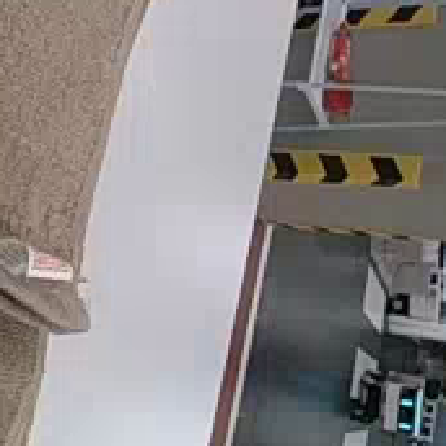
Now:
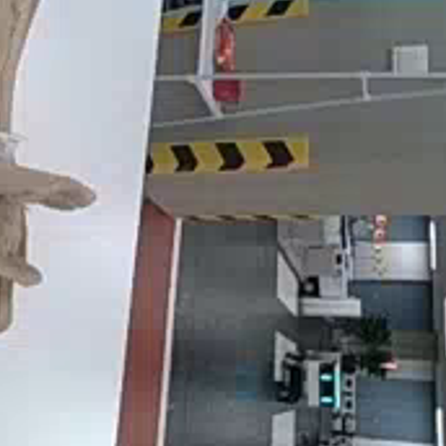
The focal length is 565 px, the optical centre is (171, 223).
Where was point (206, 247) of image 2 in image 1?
[295, 254]
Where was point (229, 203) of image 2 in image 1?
[327, 216]
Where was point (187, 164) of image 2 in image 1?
[287, 172]
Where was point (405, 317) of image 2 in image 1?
out of view
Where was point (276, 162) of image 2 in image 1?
[382, 179]
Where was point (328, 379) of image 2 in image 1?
[409, 405]
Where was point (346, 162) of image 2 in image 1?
out of view
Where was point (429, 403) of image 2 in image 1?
out of view
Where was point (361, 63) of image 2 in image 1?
out of view
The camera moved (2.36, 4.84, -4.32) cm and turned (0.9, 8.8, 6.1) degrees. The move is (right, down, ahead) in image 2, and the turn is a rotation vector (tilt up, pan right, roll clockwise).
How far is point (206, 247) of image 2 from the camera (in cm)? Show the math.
Same point in image 1: (295, 254)
Lens distortion: small
With the camera's turn undone = (295, 254) rotated by (-0.9, -8.8, -6.1) degrees = (210, 254)
Shift in y = 254 - 247 = 7 px, too small to triangulate
Estimated depth: about 380.8 cm
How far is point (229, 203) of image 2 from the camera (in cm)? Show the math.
Same point in image 1: (327, 216)
Lens distortion: small
With the camera's turn undone = (327, 216) rotated by (-0.9, -8.8, -6.1) degrees = (236, 213)
Shift in y = 213 - 203 = 10 px
Pixels from centre = 213 - 223 = -10 px
Depth = (focal length * move down - pixels from centre * move ahead) / shift = (565 * 4.84 - (-10) * (-4.32)) / 10 = (2734.6 - 43.2) / 10 = 2691.4 / 10 = 269.1 cm
